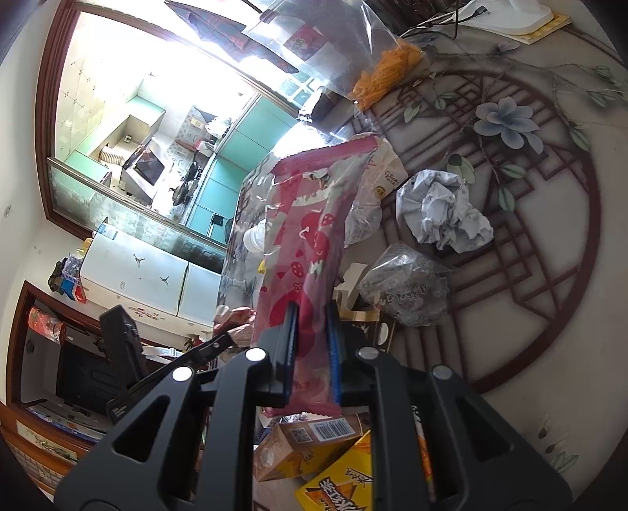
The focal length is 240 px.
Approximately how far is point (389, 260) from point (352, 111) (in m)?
0.344

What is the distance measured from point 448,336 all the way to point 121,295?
1883 mm

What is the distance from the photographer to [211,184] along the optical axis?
94.28 inches

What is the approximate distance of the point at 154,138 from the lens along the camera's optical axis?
7.789 ft

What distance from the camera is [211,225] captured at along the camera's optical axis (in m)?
2.193

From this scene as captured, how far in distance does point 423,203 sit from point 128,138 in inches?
141.30

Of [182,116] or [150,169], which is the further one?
[182,116]

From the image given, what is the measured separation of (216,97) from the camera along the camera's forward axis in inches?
98.04

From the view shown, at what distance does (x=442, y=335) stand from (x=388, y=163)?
17.2cm

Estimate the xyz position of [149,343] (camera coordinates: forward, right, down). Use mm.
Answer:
(1676, -1467, 871)

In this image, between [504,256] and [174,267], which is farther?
[174,267]

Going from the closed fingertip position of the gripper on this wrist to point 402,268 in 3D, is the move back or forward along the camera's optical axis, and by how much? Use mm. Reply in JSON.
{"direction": "forward", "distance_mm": 36}

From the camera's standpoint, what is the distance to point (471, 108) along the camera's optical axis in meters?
0.194

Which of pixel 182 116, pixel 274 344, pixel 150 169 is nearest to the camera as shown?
pixel 274 344

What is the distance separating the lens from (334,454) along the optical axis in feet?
0.391

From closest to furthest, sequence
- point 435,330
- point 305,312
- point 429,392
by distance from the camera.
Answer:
point 429,392
point 305,312
point 435,330

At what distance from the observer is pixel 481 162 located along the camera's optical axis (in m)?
0.171

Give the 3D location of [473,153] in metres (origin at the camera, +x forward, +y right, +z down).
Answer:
(0.180, 0.153, -0.088)

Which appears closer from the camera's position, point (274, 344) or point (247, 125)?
point (274, 344)

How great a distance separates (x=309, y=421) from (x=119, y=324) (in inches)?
7.47

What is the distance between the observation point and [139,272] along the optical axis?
1.454 meters

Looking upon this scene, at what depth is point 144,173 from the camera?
2.169 metres

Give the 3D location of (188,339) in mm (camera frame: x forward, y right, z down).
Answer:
(1920, -1156, 859)

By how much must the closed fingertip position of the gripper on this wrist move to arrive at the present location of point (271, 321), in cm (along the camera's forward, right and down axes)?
(0.8, -2.6, 0.8)

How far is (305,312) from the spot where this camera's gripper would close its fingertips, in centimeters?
1.5

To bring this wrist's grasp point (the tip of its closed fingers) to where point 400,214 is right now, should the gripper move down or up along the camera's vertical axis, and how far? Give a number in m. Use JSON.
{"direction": "up", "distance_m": 0.062}

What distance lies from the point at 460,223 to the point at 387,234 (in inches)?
3.73
